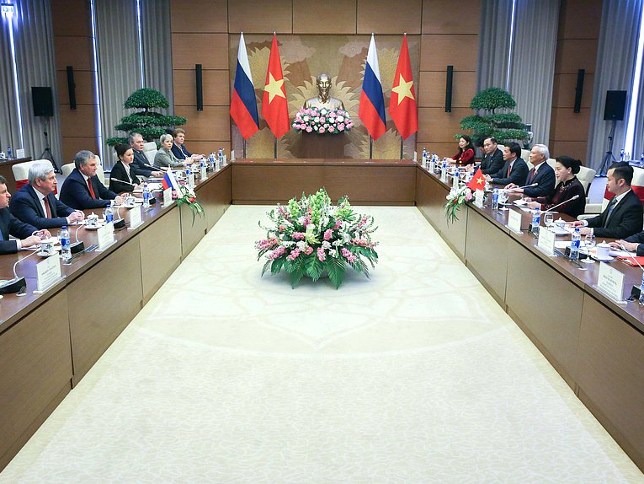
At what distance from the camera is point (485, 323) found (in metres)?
4.28

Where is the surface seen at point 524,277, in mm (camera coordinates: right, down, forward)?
(1308, 231, 4041)

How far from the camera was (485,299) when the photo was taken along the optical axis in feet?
15.7

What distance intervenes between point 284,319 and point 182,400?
4.20ft

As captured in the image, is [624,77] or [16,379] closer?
[16,379]

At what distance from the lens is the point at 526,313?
13.2 feet

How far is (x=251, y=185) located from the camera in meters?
8.74

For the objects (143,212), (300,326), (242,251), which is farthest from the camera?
(242,251)

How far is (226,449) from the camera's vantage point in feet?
8.75

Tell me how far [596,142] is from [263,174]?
7.01 m

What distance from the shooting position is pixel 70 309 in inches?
123

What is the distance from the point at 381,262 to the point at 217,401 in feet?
9.64

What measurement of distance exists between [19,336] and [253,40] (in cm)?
841

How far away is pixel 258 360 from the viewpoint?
360 centimetres

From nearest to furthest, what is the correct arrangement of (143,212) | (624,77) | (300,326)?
(300,326) < (143,212) < (624,77)

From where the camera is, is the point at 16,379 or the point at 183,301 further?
the point at 183,301

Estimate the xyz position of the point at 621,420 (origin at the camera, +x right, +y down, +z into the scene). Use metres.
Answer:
(1.28, 0.76, 2.69)

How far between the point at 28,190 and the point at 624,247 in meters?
3.81

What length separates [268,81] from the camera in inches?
378

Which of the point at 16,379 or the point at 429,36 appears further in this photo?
the point at 429,36

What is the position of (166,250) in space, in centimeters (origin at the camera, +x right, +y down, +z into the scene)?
(-128, 7, 512)

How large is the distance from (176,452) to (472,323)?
2.34 m

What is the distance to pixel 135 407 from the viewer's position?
3.04m
